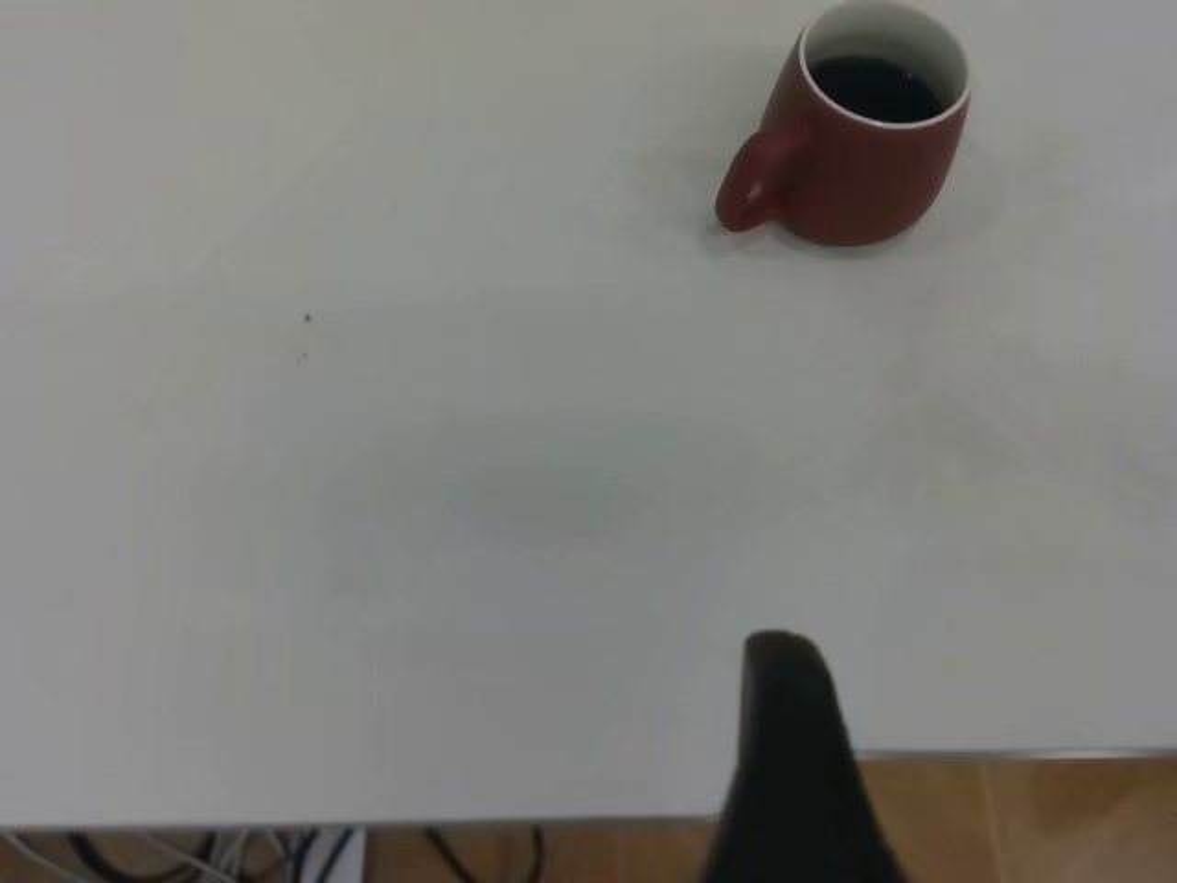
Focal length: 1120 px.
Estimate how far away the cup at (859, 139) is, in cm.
53.4
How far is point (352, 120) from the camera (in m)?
0.593
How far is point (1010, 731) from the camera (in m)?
0.467
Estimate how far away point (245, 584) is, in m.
0.482
